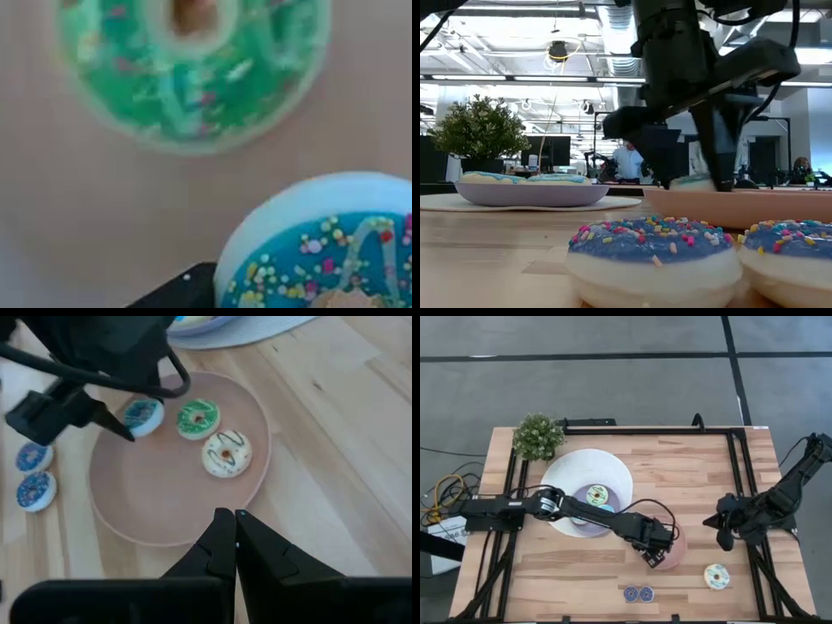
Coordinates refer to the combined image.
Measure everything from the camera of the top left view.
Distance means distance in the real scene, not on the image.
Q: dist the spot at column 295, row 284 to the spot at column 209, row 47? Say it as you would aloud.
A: Four centimetres.
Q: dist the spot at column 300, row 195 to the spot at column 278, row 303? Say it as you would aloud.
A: Two centimetres.
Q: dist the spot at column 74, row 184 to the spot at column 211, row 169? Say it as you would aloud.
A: Three centimetres.
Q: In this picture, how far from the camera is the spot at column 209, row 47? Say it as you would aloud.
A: Ten centimetres.
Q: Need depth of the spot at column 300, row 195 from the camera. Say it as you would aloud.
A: Nine centimetres.
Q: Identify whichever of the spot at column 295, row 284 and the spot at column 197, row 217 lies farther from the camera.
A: The spot at column 197, row 217.
